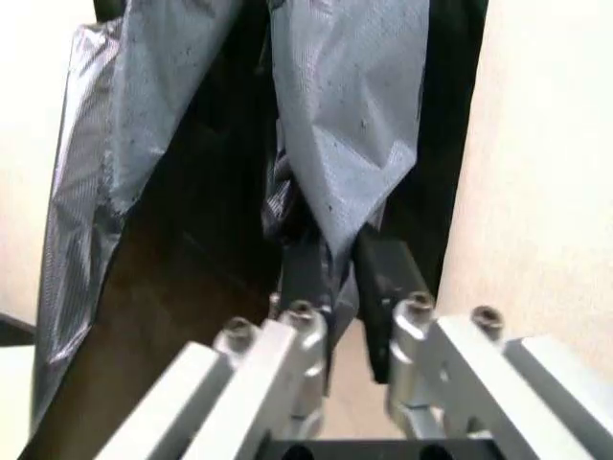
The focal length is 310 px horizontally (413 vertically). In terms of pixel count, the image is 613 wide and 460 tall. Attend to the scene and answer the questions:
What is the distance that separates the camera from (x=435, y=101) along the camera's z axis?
240 mm

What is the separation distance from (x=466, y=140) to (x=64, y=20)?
42.8cm

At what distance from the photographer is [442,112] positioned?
0.241m

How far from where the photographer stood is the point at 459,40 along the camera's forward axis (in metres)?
0.229

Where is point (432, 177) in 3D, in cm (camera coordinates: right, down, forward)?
(10.5, -3.3, 25.1)

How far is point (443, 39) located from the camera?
0.757 ft

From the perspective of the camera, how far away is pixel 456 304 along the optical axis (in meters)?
0.311

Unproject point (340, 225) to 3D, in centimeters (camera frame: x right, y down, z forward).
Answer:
(1.5, -0.2, 12.2)

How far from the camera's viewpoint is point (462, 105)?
0.238 meters

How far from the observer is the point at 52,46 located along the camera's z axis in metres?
0.346

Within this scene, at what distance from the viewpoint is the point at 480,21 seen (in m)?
0.224

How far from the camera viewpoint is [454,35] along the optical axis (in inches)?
9.01

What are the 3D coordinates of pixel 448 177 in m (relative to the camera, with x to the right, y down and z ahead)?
(0.117, -0.033, 0.249)
